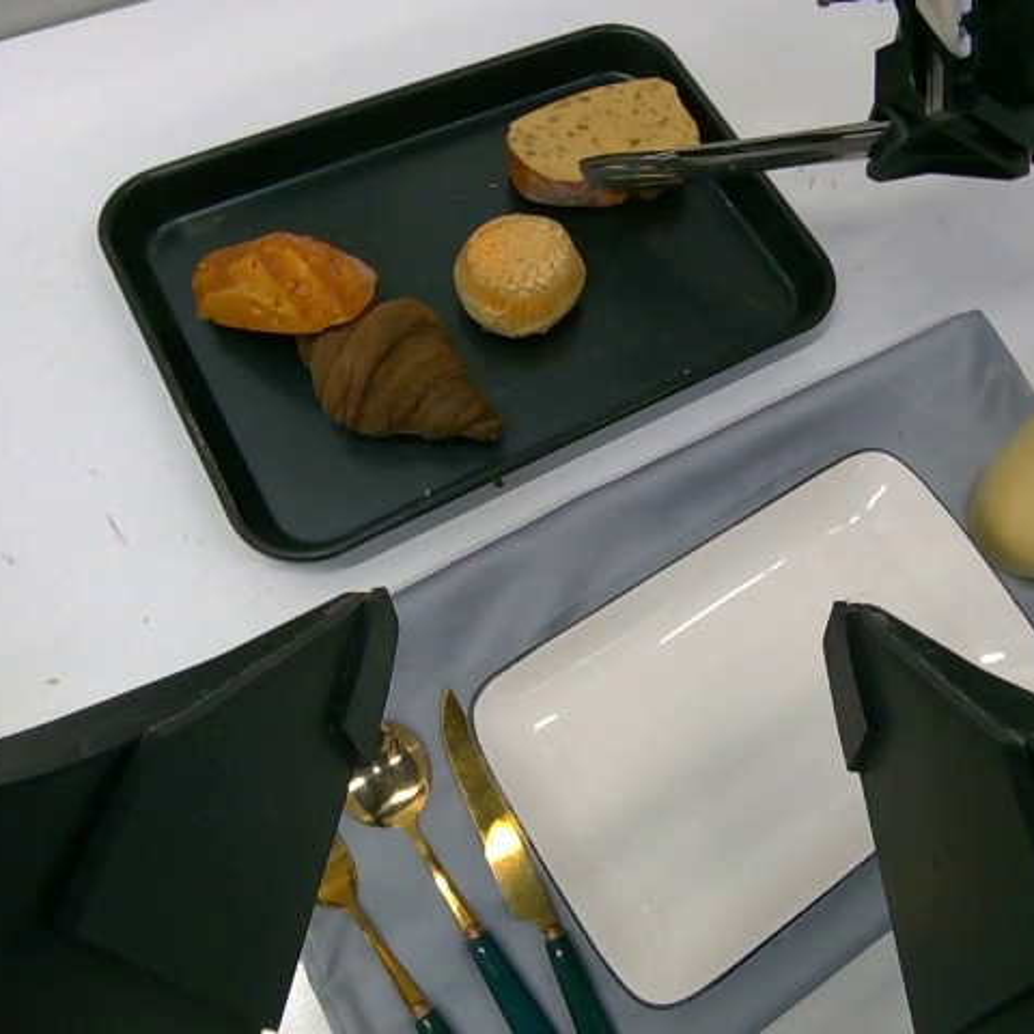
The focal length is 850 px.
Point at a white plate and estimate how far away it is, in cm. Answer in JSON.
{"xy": [662, 744], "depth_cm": 37.6}
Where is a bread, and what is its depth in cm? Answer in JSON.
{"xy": [636, 113], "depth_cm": 48.5}
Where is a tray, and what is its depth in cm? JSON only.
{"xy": [709, 278], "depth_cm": 48.6}
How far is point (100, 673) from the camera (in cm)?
37.0
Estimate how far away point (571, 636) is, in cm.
37.9
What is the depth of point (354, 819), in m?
0.359
